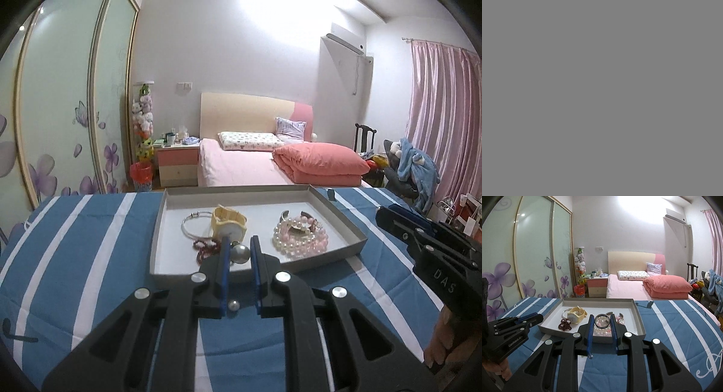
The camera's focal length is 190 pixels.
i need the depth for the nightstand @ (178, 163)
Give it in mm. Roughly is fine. 1804 millimeters
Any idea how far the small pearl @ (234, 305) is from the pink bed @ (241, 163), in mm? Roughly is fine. 1338 millimeters
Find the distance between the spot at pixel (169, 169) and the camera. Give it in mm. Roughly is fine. 1813 millimeters
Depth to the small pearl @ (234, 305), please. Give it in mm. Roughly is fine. 174 millimeters
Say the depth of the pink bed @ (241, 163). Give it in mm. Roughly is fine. 1456 millimeters
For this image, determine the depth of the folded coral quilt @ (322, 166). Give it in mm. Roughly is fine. 1149 millimeters
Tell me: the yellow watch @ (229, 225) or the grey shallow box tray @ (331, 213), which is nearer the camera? The yellow watch
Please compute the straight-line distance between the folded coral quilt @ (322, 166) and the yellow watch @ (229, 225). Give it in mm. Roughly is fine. 1092 millimeters
